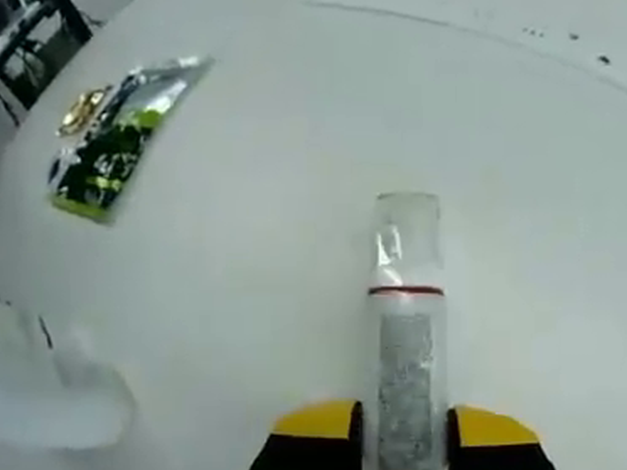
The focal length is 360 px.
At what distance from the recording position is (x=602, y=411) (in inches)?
3.92

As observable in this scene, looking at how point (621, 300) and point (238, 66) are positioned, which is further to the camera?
point (238, 66)

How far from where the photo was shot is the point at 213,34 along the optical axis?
0.299 metres

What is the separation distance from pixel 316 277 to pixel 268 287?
0.024m

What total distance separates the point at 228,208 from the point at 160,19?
0.354 m

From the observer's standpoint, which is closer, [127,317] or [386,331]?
[386,331]

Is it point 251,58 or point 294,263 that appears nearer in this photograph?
point 294,263

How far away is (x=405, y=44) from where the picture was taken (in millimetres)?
221

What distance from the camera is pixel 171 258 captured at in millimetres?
193

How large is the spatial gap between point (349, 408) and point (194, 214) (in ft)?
0.473

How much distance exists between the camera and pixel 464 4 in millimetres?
233

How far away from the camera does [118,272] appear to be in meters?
0.202

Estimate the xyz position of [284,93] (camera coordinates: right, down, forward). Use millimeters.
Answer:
(-24, -93, 226)

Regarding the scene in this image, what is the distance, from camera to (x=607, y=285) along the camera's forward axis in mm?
121

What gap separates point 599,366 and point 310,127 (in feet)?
0.648

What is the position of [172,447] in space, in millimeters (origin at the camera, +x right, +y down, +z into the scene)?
(-79, 103, 148)

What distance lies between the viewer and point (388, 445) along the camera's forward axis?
0.300 ft

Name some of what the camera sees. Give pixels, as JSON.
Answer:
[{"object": "clear bottle", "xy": [405, 344]}]
